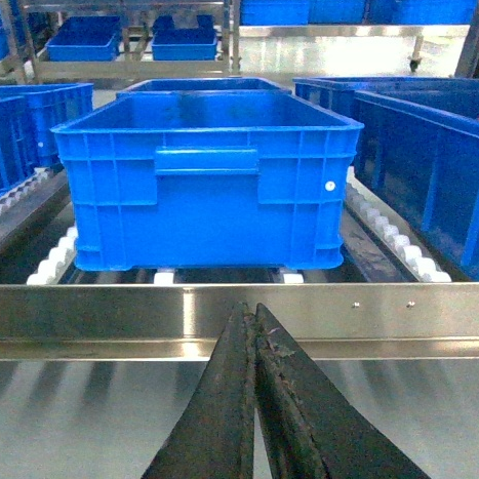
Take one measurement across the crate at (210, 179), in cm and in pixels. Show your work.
True span ~ 28.8 cm
Endpoints: (70, 181), (345, 179)
Span in pixels = sqrt((345 - 70)**2 + (181 - 179)**2) = 275 px
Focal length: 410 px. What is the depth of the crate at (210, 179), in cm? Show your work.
Distance = focal length * true span / span in pixels = 410 * 28.8 / 275 = 42.9 cm
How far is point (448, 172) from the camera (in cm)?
49.8
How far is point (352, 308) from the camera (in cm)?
42.0
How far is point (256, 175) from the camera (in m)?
0.42
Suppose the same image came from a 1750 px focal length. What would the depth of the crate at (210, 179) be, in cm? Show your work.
Distance = focal length * true span / span in pixels = 1750 * 28.8 / 275 = 183.3 cm
